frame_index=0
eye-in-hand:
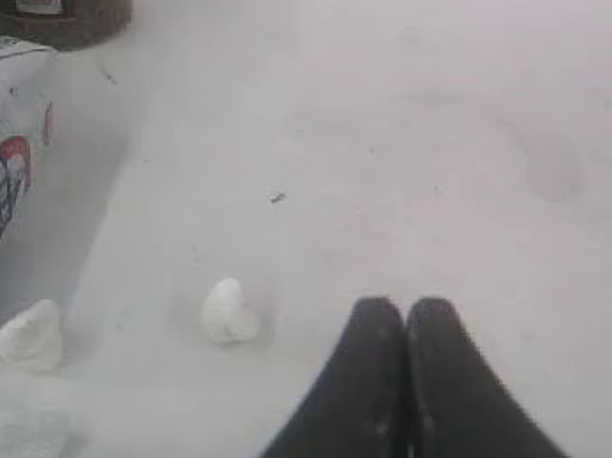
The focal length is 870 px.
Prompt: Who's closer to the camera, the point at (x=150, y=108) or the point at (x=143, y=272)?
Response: The point at (x=143, y=272).

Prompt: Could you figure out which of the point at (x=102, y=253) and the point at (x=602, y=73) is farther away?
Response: The point at (x=602, y=73).

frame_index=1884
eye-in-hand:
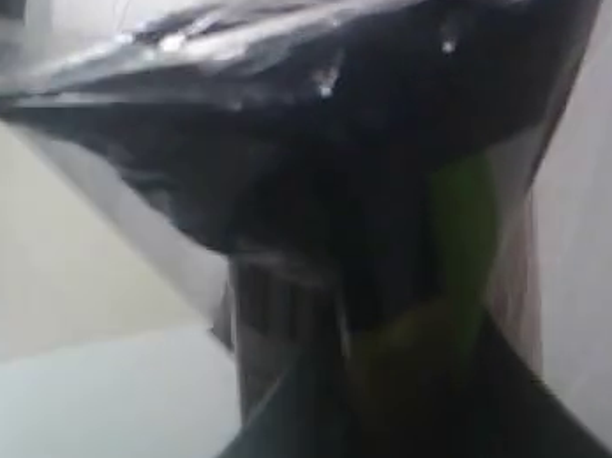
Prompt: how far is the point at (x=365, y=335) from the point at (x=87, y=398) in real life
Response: 974 mm.

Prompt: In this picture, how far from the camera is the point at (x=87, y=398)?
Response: 1027 mm.

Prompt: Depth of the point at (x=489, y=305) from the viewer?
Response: 107 mm.

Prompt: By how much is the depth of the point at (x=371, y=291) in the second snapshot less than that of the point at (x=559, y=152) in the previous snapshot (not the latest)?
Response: 288 mm.

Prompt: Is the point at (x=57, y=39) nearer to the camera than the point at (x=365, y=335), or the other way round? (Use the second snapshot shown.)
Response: The point at (x=365, y=335).

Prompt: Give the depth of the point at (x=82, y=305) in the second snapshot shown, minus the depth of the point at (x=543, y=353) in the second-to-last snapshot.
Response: 922 mm.

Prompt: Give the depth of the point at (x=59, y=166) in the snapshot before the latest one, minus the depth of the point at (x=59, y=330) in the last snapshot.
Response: -817 mm.

